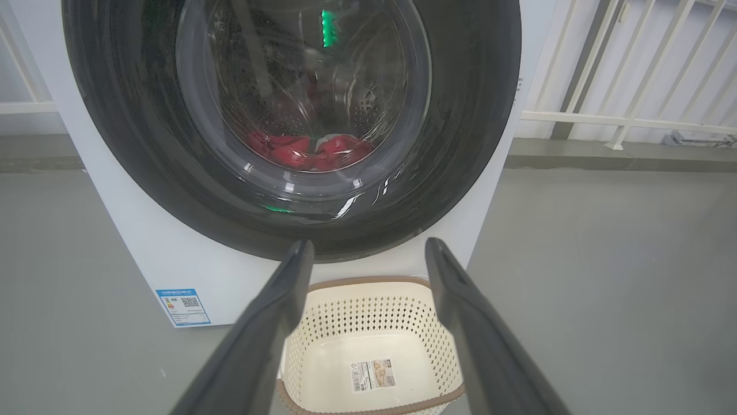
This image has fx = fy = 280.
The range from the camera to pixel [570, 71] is 117.5 cm.
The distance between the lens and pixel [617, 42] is 110.7 cm.
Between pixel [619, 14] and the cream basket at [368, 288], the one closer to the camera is the cream basket at [368, 288].
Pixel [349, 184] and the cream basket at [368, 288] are 20.6 cm apart.
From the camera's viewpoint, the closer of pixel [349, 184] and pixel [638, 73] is pixel [349, 184].
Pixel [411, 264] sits 51.1 cm from the camera.
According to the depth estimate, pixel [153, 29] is 28.0 cm from the camera.
